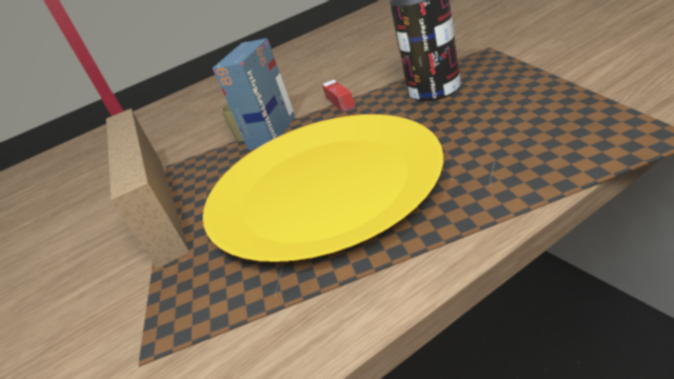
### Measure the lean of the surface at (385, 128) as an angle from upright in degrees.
69°

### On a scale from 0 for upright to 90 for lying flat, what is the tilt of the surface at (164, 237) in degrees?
0°

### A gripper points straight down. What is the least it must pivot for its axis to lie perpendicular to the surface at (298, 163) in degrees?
0°

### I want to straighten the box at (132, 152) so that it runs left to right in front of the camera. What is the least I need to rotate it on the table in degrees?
64°

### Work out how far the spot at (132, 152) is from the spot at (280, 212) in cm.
16.2 cm

